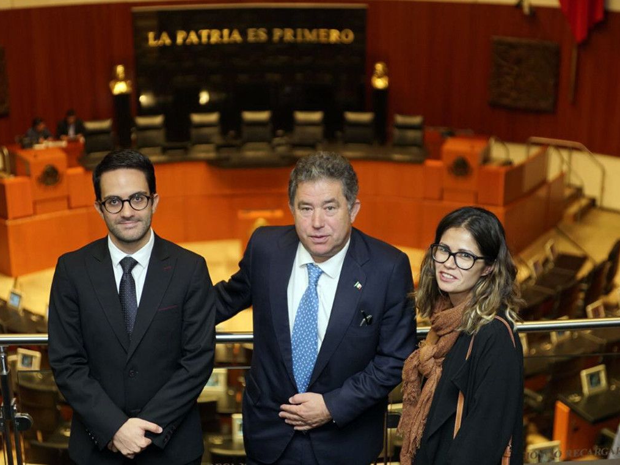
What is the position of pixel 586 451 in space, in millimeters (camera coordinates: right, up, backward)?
(1319, -1045, -4420)

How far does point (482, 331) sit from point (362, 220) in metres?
10.3

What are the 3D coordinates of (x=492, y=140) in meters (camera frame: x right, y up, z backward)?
(2.64, 1.34, -13.39)

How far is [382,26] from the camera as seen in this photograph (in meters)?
16.1

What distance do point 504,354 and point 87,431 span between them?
1.43 m

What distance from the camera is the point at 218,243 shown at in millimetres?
13123

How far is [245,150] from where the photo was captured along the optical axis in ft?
42.5

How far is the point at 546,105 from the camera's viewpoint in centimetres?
1476

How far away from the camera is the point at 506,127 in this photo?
15.3 m

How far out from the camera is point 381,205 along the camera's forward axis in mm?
12947

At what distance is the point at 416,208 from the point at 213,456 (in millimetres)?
9057

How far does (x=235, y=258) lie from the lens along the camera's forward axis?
1251 cm

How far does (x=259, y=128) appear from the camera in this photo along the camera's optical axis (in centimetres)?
1325

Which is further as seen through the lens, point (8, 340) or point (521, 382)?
point (8, 340)

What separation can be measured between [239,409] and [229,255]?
8.77m

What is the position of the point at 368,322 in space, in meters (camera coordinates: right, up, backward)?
(0.20, -0.31, -3.11)

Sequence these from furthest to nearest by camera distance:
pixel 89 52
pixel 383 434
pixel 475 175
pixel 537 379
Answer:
pixel 89 52, pixel 475 175, pixel 537 379, pixel 383 434

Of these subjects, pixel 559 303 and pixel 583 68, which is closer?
pixel 559 303

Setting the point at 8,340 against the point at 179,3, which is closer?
the point at 8,340

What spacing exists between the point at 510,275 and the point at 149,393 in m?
1.25

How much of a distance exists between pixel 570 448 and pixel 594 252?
8470 millimetres

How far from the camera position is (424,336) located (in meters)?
3.55

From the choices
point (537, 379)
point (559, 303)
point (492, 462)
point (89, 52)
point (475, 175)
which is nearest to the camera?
point (492, 462)
